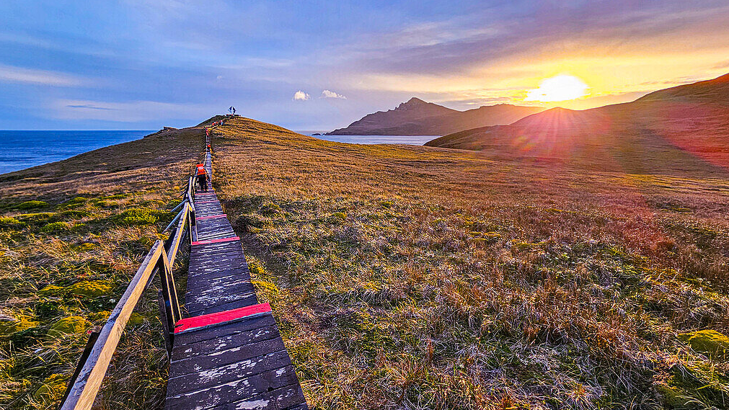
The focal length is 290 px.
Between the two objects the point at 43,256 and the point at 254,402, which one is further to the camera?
the point at 43,256

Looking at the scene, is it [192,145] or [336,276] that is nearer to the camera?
[336,276]

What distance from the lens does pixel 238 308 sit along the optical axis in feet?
16.7

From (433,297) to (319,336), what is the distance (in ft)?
7.78

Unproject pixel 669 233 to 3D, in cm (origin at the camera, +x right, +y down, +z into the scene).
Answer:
(958, 91, 928)

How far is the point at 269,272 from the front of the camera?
23.6ft

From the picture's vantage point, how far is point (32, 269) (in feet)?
19.7

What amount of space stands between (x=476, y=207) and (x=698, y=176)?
3932 centimetres

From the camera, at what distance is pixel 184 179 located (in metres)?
20.1

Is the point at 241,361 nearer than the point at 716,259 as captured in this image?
Yes

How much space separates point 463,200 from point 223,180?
15.8 metres

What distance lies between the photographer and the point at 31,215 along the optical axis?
1004 centimetres

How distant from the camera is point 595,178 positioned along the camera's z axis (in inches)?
1184

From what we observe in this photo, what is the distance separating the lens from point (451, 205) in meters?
14.1

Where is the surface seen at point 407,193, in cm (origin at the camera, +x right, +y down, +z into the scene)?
(268, -73, 1838)

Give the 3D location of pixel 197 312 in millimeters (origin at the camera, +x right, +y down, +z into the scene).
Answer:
(-2912, 1866, 4969)

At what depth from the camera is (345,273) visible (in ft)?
22.7

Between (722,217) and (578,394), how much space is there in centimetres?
1430

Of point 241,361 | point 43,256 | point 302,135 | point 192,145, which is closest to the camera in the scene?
point 241,361

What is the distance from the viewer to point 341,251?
328 inches

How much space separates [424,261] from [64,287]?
7.61 metres

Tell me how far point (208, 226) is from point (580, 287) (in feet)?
35.0

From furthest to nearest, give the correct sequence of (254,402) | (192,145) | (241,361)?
1. (192,145)
2. (241,361)
3. (254,402)
